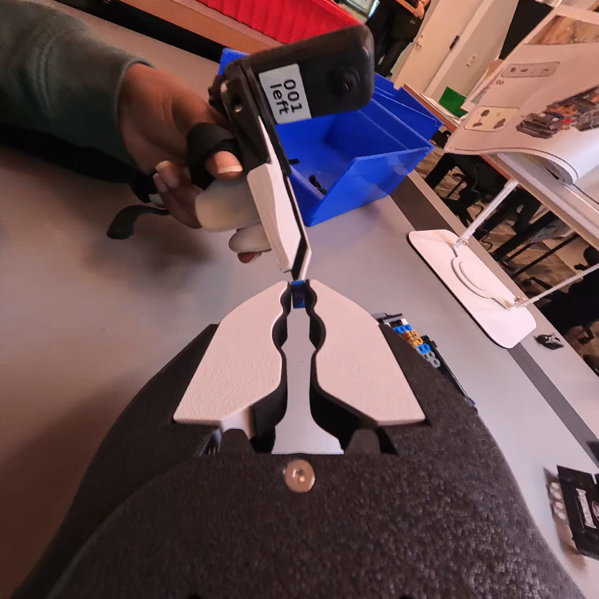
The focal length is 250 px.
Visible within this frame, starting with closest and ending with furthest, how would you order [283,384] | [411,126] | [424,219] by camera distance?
[283,384]
[424,219]
[411,126]

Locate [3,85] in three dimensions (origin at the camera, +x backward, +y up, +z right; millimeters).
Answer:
(-172, 146, -203)

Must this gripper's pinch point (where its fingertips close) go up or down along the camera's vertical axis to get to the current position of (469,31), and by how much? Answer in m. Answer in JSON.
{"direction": "up", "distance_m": 3.892}

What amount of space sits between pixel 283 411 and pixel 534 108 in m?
0.417

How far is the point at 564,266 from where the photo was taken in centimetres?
316.2

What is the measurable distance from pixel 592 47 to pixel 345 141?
0.332 m

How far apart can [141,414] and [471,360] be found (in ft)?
1.147

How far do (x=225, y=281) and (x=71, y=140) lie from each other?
0.159 m

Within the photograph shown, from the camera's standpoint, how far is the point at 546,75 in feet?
0.942

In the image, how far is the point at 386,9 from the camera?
251.9 centimetres

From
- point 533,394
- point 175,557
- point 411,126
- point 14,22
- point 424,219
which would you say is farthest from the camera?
point 411,126

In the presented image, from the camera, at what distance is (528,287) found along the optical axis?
2328 millimetres

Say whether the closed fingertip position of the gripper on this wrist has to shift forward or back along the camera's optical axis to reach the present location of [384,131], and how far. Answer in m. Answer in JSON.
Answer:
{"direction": "forward", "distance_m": 0.317}

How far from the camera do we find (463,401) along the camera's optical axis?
6.8 cm

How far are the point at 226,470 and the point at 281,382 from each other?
27mm

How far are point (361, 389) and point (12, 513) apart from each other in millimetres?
169

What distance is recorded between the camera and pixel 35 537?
112 mm

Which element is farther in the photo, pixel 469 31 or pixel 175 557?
pixel 469 31

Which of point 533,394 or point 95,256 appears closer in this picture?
point 95,256

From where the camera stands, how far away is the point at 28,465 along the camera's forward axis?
12.3 centimetres

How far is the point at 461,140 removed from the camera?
1.069 ft

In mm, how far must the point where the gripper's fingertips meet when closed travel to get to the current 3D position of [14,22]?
252

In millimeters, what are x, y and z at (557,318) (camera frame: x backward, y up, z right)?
(-1723, -129, 1770)

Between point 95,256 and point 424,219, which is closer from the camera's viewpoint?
point 95,256

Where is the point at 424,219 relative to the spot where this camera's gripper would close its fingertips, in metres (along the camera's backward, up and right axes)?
(-0.358, 0.152, 0.249)

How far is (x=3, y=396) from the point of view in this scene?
0.134m

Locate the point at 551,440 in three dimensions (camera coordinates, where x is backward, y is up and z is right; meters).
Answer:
(-0.279, -0.157, 0.279)
